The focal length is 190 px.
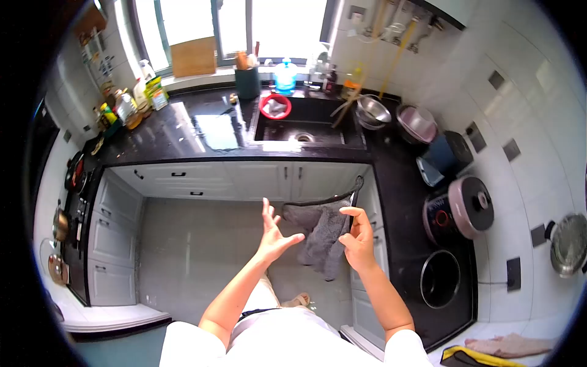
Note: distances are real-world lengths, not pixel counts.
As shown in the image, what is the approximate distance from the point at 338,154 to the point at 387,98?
763 millimetres

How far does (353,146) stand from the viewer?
3.128 ft

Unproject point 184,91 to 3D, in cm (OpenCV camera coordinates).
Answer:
(-90.0, -66.1, 93.6)

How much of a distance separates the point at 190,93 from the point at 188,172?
57.1cm

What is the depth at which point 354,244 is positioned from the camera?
12.64 inches

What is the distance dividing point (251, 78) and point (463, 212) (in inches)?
49.00

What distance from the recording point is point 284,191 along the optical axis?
1.244m

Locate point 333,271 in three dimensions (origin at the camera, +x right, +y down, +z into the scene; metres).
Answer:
(0.044, 0.196, 0.406)

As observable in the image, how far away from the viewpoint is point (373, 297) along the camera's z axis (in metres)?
0.339

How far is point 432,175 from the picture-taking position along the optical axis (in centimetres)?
85.4

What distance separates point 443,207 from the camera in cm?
64.7

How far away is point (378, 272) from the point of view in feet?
1.064

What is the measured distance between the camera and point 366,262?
12.69 inches

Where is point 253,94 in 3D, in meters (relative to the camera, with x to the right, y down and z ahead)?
(-0.366, -0.557, 0.982)

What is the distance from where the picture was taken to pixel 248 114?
109.2cm

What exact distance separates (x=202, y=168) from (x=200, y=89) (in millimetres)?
561
